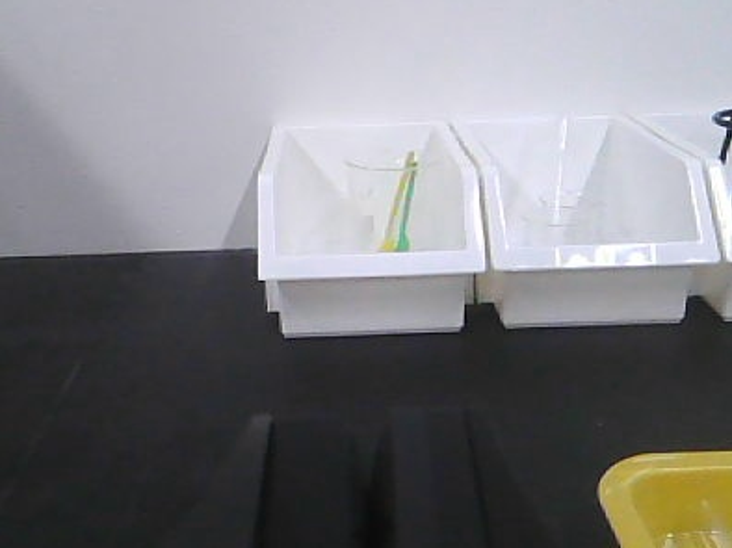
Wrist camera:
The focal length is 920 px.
Q1. Depth of the spot at (718, 221) from the viewer? Roughly is fine.
A1. around 64 centimeters

Q2. What's the camera depth reading for the spot at (413, 281)? Roughly is fine.
A2. around 64 centimeters

Q3. How far is the spot at (718, 221) to the spot at (90, 62)? Roughly is fine.
A3. around 53 centimeters

Q4. Can you tell how far the spot at (90, 62) is from the camera? Roughly is fine.
A4. around 79 centimeters

Q5. How far back from the lens is the spot at (285, 125)? Roughly is fine.
A5. around 82 centimeters

Q6. Say which is more distant from the camera: the spot at (26, 95) or the spot at (378, 342).
A6. the spot at (26, 95)

Q7. How long would a straight line from the spot at (285, 125) to the spot at (26, 95) be? Roughly is fine.
A7. around 23 centimeters

